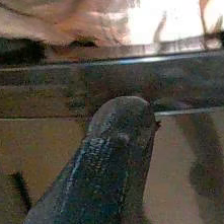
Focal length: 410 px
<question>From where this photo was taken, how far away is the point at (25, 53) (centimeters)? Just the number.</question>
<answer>40.2</answer>
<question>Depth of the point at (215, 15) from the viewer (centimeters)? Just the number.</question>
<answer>39.3</answer>
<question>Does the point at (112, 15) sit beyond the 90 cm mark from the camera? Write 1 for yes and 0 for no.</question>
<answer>0</answer>
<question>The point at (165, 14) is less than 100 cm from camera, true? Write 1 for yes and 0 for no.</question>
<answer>1</answer>
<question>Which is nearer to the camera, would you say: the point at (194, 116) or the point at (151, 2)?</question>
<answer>point at (194, 116)</answer>
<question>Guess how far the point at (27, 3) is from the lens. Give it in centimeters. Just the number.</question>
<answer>36.9</answer>
